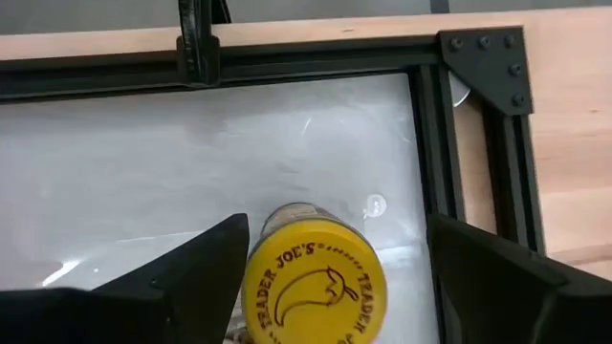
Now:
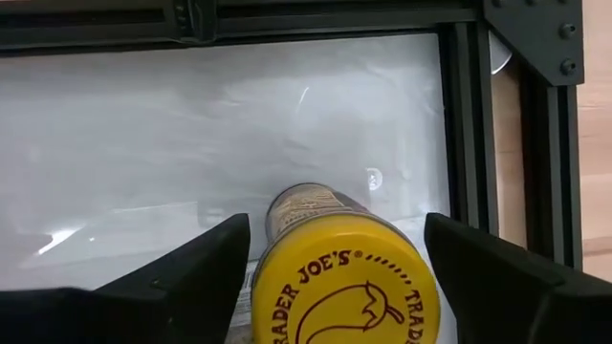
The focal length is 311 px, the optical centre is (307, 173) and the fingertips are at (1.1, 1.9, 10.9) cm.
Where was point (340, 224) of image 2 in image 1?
[309, 224]
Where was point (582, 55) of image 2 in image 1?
[530, 90]
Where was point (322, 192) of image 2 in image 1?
[306, 208]
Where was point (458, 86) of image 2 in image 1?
[426, 117]
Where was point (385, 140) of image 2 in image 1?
[368, 165]
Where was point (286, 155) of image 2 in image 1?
[280, 179]
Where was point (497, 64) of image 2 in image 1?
[458, 98]
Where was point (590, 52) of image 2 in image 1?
[538, 86]
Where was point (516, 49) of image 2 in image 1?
[473, 85]
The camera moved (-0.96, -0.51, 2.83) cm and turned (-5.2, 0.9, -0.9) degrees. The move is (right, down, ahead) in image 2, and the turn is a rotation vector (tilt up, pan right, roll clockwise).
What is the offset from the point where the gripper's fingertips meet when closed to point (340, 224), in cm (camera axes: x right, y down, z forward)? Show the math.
In image 1: (309, 224)
Lens distortion: small
Without the rotation = (309, 224) rotated by (5.2, -0.9, 0.9) degrees = (304, 195)
Disparity in x = 304 − 340 = -36 px
Pixels from centre = 304 − 307 = -3 px
Depth = (focal length × move right − pixels from centre × move ahead) / disparity = (311 × (-0.96) − (-3) × 2.83) / (-36) = (-298.56 − (-8.49)) / (-36) = -290.07 / (-36) = 8.1 cm
Right of the camera = (x − centre x) × depth / focal length = (340 − 307) × 8.1 / 311 = 0.9 cm
Down from the camera = (y − centre y) × depth / focal length = (224 − 173) × 8.1 / 311 = 1.3 cm
Offset = (right, down, depth) − fingertips = (0.9, 1.3, 8.1) − (1.1, 1.9, 10.9) = (-0.2, -0.6, -2.8) cm
Would closing now pinch that exact spot? maybe
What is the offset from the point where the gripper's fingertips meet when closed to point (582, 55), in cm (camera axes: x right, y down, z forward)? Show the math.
In image 1: (530, 90)
Lens distortion: small
Without the rotation = (530, 90) rotated by (5.2, -0.9, 0.9) degrees = (530, 64)
Disparity in x = 530 − 582 = -52 px
Pixels from centre = 530 − 307 = 223 px
Depth = (focal length × move right − pixels from centre × move ahead) / disparity = (311 × (-0.96) − 223 × 2.83) / (-52) = (-298.56 − 631.09) / (-52) = -929.65 / (-52) = 17.9 cm
Right of the camera ≈ 16.0 cm
Down from the camera ≈ -6.9 cm
Offset = (right, down, depth) − fingertips = (16.0, -6.9, 17.9) − (1.1, 1.9, 10.9) = (14.9, -8.8, 7.0) cm
Would closing now pinch that exact spot? no
